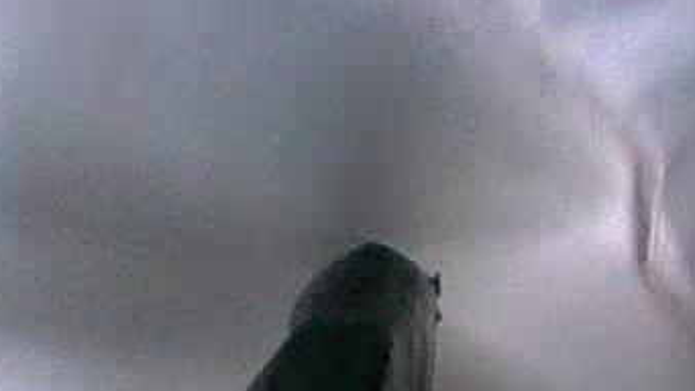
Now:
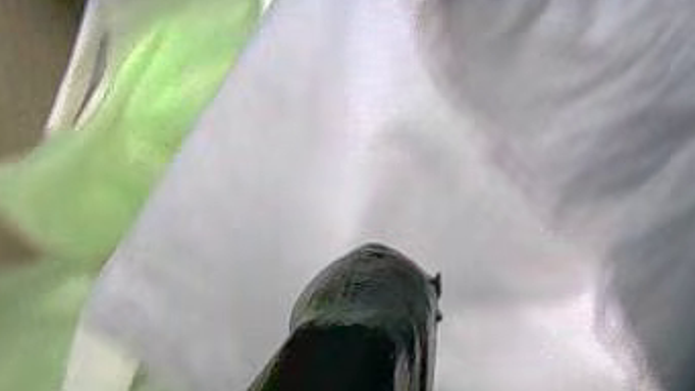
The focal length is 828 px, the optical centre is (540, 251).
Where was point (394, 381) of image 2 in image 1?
on the gripper
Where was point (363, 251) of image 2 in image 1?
on the gripper
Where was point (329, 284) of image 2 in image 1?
on the gripper
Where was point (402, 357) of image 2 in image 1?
on the gripper
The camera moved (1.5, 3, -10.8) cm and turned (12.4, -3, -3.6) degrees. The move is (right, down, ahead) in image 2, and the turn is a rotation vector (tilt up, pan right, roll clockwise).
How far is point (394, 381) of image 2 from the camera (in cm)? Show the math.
In image 1: it moves with the camera, so can't triangulate
Estimated depth ≈ 7.4 cm
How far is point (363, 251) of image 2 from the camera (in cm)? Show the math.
In image 1: it moves with the camera, so can't triangulate
Estimated depth ≈ 10.1 cm
